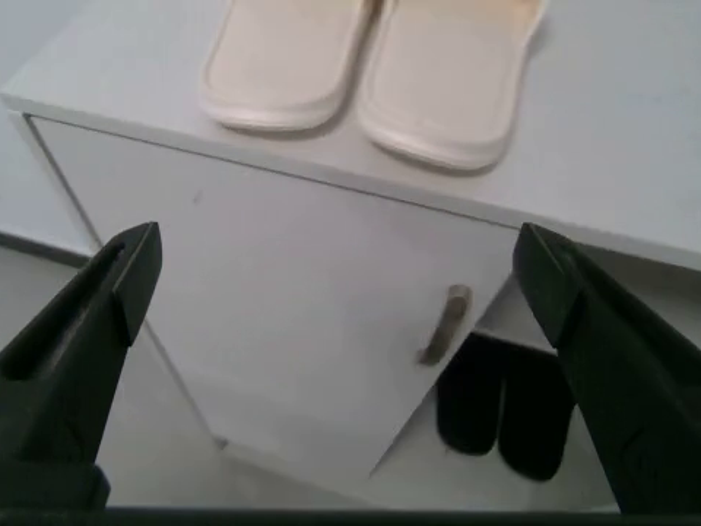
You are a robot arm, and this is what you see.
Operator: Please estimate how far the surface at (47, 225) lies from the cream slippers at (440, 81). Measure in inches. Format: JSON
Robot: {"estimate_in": 40.6}
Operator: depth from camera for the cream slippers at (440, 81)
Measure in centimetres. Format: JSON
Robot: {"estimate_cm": 26.2}
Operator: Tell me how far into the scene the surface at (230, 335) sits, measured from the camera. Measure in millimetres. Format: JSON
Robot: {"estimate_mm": 446}
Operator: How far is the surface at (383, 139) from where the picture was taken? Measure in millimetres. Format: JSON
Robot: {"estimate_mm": 237}
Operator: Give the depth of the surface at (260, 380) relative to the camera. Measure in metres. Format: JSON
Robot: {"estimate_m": 0.536}
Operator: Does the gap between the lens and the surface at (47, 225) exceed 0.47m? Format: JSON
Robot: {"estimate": true}
